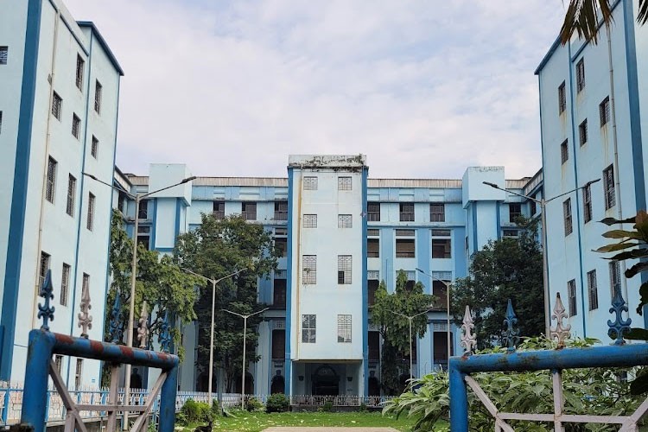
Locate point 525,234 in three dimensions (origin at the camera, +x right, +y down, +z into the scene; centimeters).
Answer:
(1205, 111, 4878)

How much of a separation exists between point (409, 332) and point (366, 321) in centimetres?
335

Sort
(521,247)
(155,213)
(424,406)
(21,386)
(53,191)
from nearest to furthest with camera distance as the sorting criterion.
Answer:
1. (424,406)
2. (21,386)
3. (53,191)
4. (521,247)
5. (155,213)

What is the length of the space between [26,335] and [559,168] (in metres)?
21.5

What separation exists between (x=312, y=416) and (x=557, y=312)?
39216 mm

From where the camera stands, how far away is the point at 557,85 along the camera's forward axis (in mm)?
34438

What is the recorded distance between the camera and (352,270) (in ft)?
170

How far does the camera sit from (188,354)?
56.2 m

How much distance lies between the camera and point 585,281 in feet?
99.6

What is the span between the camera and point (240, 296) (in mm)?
56188

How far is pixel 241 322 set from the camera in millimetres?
55250

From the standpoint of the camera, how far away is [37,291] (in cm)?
2522

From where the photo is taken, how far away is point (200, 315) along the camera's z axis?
2157 inches

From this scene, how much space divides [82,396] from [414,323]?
108ft

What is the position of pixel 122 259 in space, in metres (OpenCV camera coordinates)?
(-10.07, 2.18, 40.78)

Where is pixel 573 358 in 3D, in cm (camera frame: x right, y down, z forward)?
(148, 85, 484)

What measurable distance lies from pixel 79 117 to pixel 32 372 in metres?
27.0

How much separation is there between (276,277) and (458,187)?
49.3 feet

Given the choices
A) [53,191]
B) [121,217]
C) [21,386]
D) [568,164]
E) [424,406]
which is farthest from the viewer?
[121,217]

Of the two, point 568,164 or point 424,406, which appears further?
point 568,164

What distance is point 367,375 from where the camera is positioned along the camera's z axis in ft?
169

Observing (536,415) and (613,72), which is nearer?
(536,415)
